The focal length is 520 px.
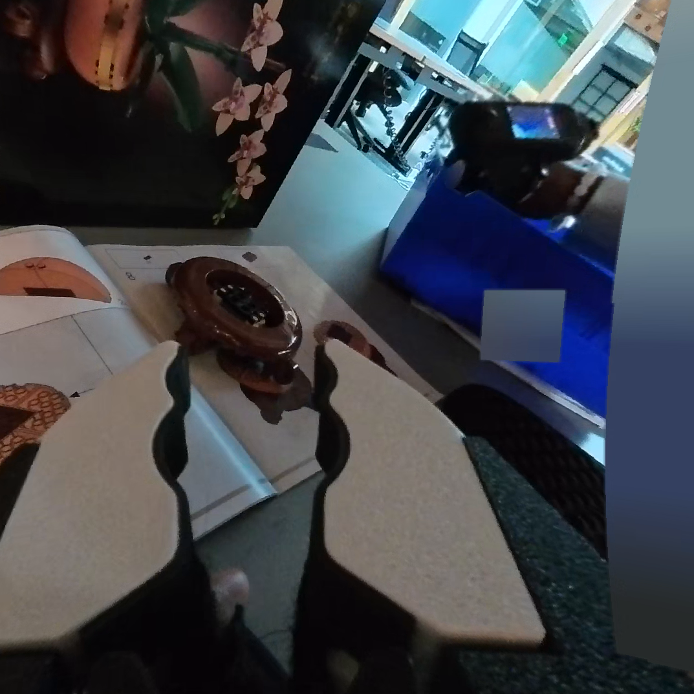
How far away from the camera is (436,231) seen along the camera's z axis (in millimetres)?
473

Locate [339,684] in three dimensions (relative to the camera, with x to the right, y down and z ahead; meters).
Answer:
(-0.004, 0.121, 0.181)

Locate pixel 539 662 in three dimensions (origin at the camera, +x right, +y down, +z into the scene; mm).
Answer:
(21, 37, 63)

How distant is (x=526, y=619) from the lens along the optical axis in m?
0.067

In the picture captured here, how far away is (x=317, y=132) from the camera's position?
0.817 meters

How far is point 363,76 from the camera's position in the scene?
3352mm

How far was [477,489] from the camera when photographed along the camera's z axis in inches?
3.42

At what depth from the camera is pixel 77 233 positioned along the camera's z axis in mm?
282

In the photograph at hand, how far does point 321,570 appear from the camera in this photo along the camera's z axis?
74 mm

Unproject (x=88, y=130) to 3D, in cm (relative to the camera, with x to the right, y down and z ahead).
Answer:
(-13.2, -10.9, 25.0)

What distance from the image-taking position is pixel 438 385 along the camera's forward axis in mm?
410

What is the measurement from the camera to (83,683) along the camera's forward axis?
0.189ft
